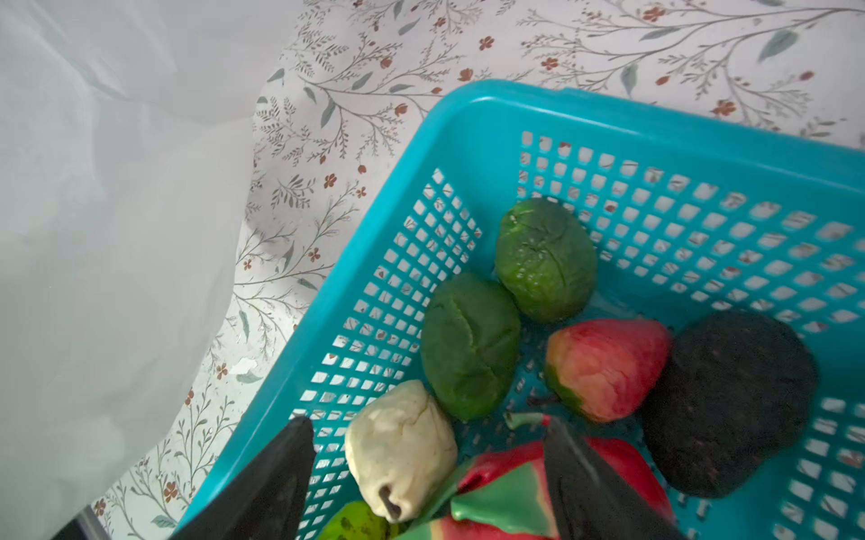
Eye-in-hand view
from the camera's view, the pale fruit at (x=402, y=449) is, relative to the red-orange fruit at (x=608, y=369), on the left.
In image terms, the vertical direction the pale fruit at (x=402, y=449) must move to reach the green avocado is up.
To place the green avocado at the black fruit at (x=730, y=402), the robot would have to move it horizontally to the right in the image.
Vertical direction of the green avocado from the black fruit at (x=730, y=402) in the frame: up
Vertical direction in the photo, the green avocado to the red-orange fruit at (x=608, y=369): down.
